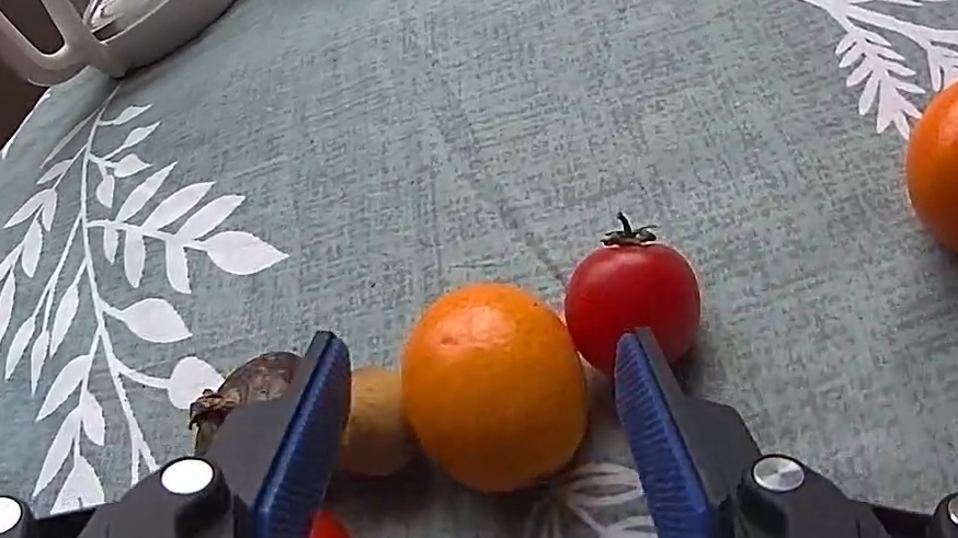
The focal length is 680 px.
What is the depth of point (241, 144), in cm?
26.6
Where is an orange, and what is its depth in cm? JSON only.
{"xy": [491, 367], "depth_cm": 12.4}
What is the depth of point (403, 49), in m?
0.260
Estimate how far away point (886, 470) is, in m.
0.105
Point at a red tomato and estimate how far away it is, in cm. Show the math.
Location: (631, 283)
Opposite edges: (589, 363), (678, 252)
Span in the image = √((678 − 589)² + (363 − 252)²) = 142 px
Actual span ≈ 3.0 cm
Distance = focal length × actual span ÷ span in the image = 680 × 3.0 ÷ 142 = 14.4 cm
